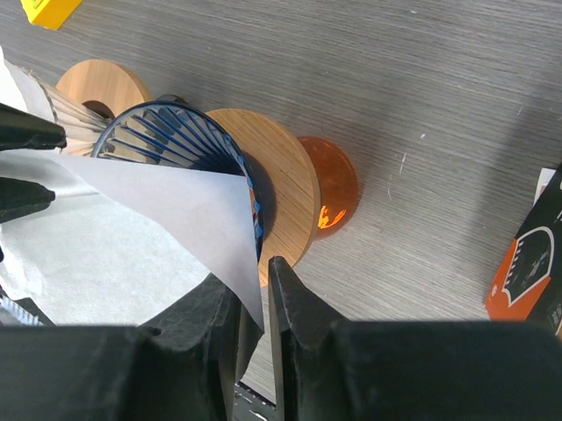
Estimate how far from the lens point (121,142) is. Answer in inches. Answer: The camera is 6.7 in from point (121,142).
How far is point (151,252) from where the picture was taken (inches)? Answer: About 5.8 in.
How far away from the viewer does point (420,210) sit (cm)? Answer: Depth: 30.4 cm.
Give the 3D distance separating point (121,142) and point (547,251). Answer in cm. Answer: Roughly 23.0 cm in a straight line.
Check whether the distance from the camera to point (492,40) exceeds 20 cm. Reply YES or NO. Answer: YES
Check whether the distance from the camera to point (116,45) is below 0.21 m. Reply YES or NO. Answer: NO
